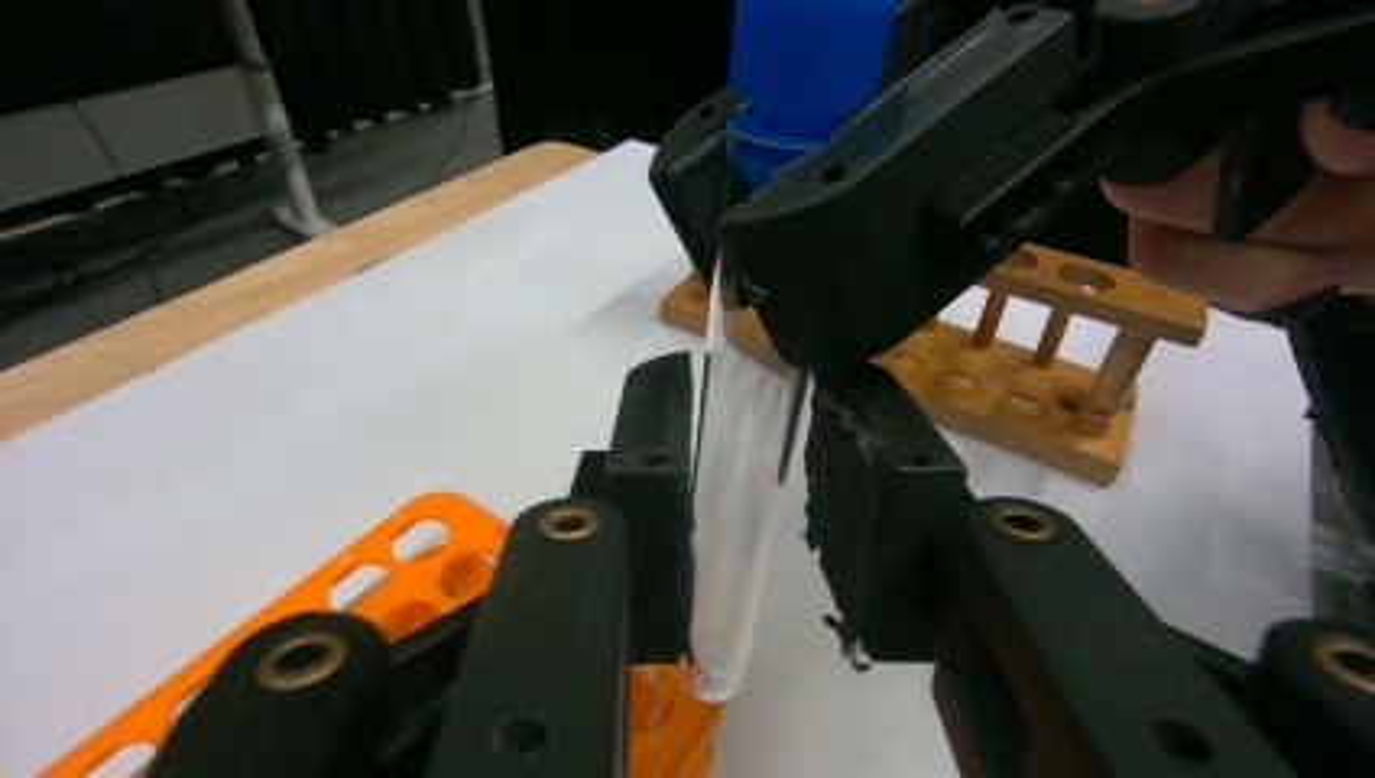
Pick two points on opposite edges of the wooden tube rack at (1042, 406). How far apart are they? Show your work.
Actual span ≈ 9.0 cm
Opposite edges: (1003, 445), (1073, 256)
Span in pixels = sqrt((1073 - 1003)^2 + (445 - 256)^2) = 202 px
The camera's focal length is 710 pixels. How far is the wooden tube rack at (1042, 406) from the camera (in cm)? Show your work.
Distance from the camera = focal length * actual span / span in pixels = 710 * 9.0 / 202 = 31.6 cm
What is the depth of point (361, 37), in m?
2.068
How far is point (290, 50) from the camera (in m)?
1.921
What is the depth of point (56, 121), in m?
1.319
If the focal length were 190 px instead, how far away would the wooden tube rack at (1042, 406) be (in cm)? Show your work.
Distance from the camera = focal length * actual span / span in pixels = 190 * 9.0 / 202 = 8.5 cm
